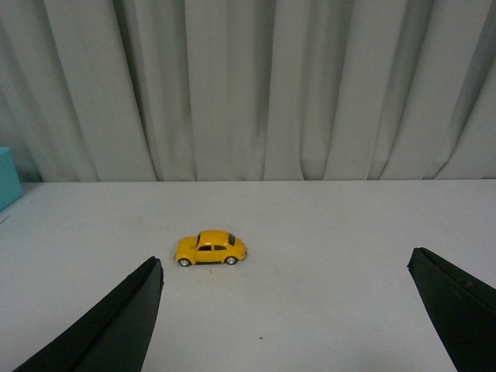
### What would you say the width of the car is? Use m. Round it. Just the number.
0.05

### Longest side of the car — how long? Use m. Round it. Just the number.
0.10

